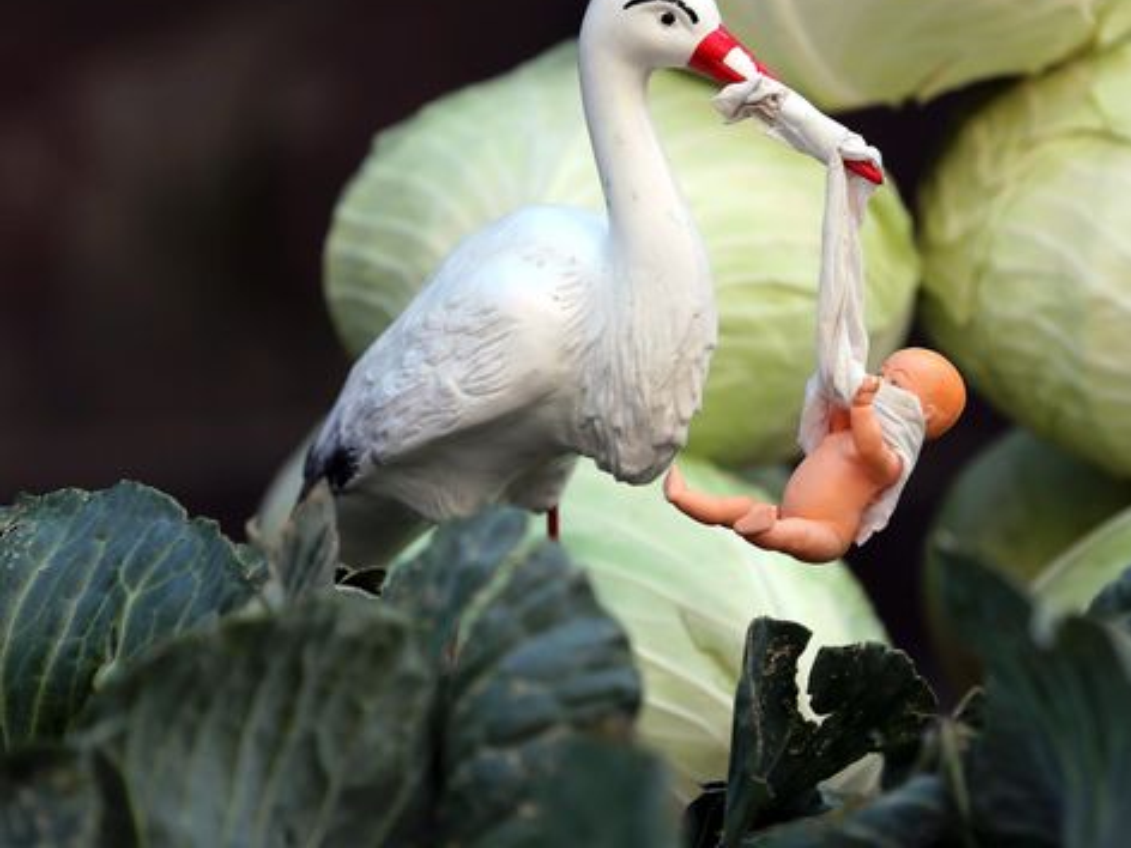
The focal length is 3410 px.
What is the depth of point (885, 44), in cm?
140.6
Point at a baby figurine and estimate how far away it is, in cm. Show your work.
Position in the image: (835, 468)
Opposite edges: (741, 535), (962, 377)
Apparent size = sqrt((962 - 741)**2 + (535 - 377)**2) = 272 px
Physical size ~ 7.5 cm
Distance from the camera = focal length * physical size / apparent size = 3410 * 7.5 / 272 = 94.0 cm
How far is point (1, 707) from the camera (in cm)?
93.7
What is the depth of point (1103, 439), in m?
1.45
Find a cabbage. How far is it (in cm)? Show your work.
Position in the image: (559, 168)
Opposite edges: (367, 164), (909, 303)
Apparent size = sqrt((909 - 367)**2 + (303 - 164)**2) = 560 px
Physical size ~ 23.4 cm
Distance from the camera = focal length * physical size / apparent size = 3410 * 23.4 / 560 = 142.5 cm
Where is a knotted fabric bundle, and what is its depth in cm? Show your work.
Position in the image: (835, 279)
Opposite edges: (787, 87), (887, 523)
Apparent size = sqrt((887 - 787)**2 + (523 - 87)**2) = 447 px
Physical size ~ 12.4 cm
Distance from the camera = focal length * physical size / apparent size = 3410 * 12.4 / 447 = 94.6 cm
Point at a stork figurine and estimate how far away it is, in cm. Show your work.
Position in the image: (557, 305)
Opposite edges: (432, 516), (715, 8)
Apparent size = sqrt((715 - 432)**2 + (516 - 8)**2) = 582 px
Physical size ~ 16.8 cm
Distance from the camera = focal length * physical size / apparent size = 3410 * 16.8 / 582 = 98.4 cm
